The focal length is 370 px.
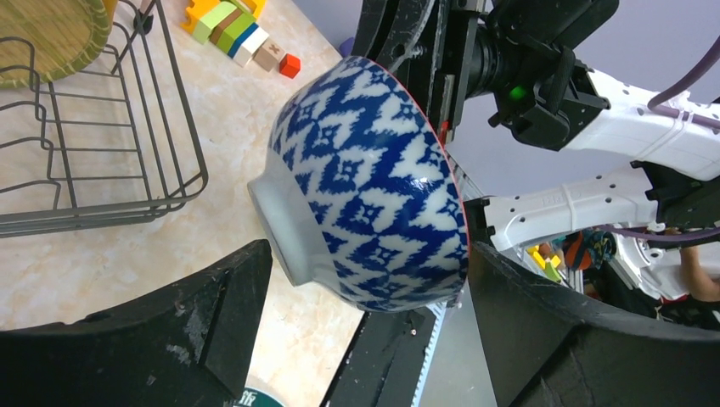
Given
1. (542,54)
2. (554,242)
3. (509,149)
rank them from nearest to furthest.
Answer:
(542,54) < (509,149) < (554,242)

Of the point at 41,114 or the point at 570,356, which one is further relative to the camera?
the point at 41,114

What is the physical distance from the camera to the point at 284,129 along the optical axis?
13.4 centimetres

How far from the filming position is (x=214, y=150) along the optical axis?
0.461 metres

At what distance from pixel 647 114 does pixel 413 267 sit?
32.5 centimetres

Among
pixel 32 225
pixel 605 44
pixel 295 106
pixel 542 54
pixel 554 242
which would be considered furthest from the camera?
pixel 554 242

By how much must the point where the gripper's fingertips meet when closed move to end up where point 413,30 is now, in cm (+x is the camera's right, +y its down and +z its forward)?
(2.7, -11.6, 5.4)

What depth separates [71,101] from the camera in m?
0.373

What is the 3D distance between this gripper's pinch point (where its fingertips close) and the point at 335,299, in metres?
0.357

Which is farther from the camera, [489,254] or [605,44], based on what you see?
[605,44]

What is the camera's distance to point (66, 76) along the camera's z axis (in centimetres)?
34.8

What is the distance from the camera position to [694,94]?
24.53 inches

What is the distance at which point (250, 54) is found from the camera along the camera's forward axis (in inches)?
21.13

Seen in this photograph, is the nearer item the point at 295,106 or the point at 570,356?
the point at 570,356

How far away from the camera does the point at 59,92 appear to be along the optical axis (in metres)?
0.369

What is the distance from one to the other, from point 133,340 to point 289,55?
1.955 feet

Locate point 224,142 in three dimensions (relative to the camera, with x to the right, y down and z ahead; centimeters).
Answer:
(-18.4, -7.9, 47.5)

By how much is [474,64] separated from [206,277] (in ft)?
0.724

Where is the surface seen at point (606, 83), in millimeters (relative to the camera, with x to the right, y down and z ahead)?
(215, -108, 325)

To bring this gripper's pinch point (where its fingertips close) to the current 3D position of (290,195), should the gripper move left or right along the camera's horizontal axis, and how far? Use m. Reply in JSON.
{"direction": "left", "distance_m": 0.026}

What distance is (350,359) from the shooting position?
463mm

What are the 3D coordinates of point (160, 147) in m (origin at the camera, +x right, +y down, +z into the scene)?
(-0.235, -0.064, 0.416)

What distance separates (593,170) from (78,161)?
839 millimetres

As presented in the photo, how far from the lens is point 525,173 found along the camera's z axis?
80.6 centimetres

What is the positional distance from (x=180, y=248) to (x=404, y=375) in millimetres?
334

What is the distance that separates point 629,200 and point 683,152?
0.093 metres

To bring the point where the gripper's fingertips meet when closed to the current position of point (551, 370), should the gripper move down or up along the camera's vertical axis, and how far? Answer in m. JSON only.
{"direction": "down", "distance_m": 0.017}
